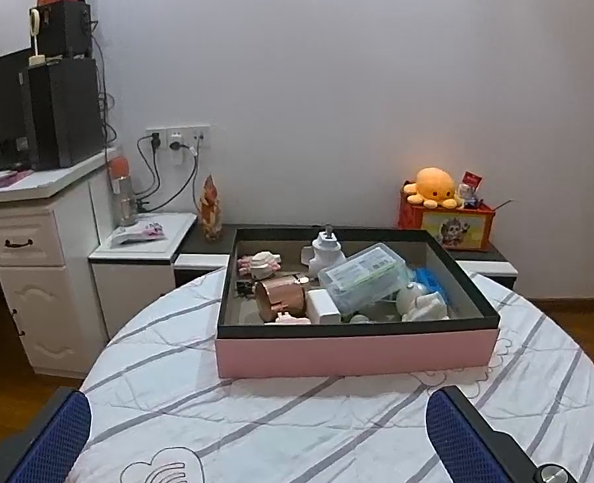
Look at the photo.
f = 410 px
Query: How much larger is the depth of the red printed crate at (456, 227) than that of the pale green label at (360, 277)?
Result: approx. 956 mm
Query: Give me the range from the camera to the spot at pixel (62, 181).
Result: approx. 1064 mm
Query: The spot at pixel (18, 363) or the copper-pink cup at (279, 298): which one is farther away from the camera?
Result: the spot at pixel (18, 363)
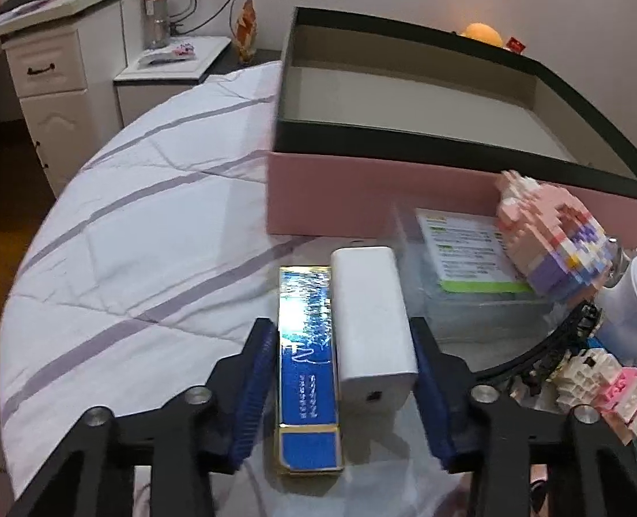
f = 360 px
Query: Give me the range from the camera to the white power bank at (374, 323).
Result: approx. 107 mm
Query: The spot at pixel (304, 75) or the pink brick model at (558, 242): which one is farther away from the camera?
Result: the spot at pixel (304, 75)
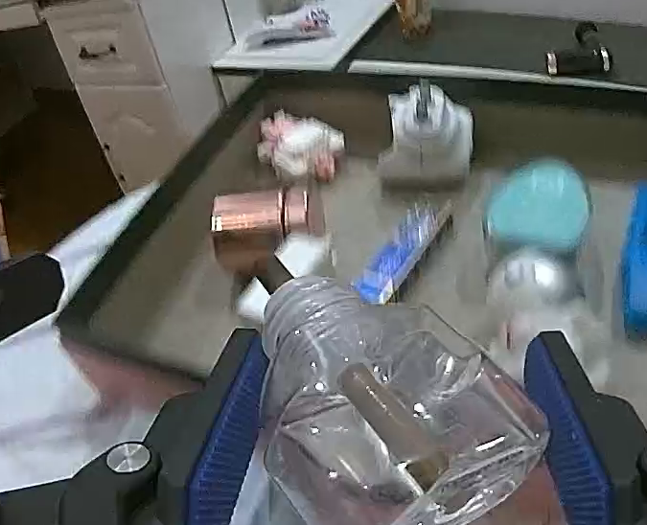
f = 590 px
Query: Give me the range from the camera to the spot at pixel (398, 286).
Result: approx. 288 mm
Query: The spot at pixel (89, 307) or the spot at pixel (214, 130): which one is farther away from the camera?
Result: the spot at pixel (214, 130)
